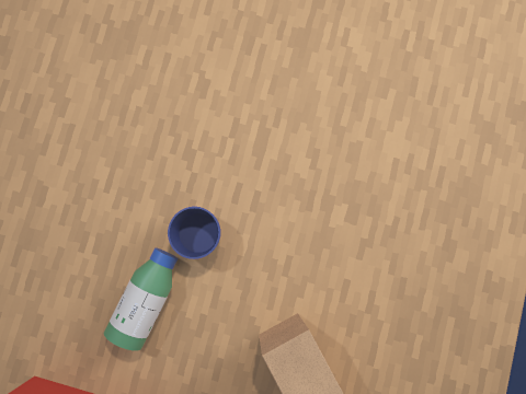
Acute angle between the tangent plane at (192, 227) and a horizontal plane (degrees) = 0
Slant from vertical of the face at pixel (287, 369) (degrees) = 90
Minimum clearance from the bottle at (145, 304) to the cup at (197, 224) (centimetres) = 0.9
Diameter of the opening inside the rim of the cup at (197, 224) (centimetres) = 5.5
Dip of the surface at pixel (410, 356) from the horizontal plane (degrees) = 0
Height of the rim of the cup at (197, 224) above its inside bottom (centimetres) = 4.3
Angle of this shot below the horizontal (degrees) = 84
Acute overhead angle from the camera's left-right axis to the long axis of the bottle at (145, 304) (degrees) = 64
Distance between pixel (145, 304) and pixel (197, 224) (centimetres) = 11.1
